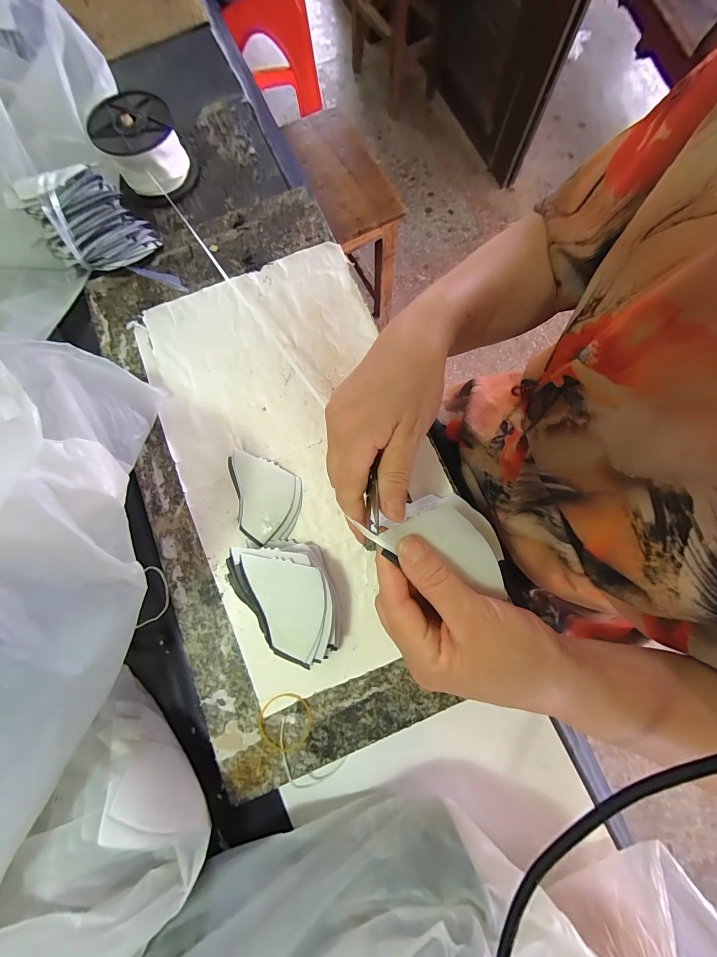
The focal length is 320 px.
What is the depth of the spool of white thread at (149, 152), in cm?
38.9
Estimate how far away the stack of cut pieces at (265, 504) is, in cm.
32.3
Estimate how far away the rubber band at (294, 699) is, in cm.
28.7
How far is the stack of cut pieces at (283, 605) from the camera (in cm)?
28.8
